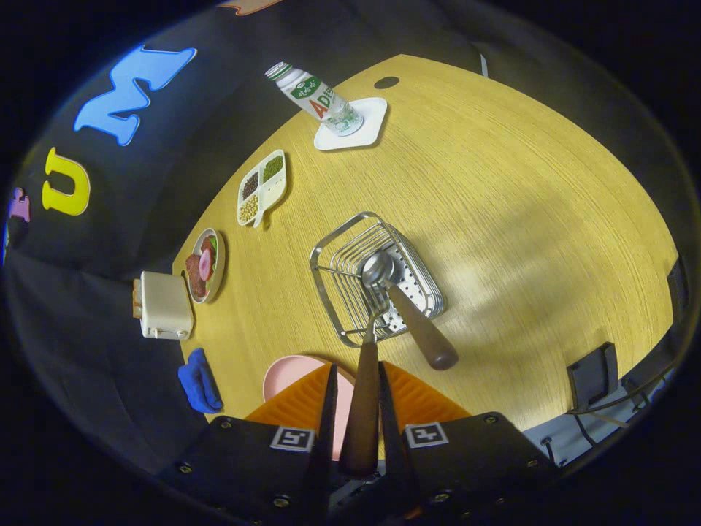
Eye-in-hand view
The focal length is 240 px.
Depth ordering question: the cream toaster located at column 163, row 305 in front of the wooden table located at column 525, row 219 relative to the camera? nope
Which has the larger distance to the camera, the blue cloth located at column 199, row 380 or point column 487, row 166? blue cloth located at column 199, row 380
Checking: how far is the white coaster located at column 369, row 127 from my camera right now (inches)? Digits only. 12.7
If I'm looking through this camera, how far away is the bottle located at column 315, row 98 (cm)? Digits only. 26.3
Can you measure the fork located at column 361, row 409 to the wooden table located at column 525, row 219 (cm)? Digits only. 22.4
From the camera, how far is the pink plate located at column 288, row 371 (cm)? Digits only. 29.3
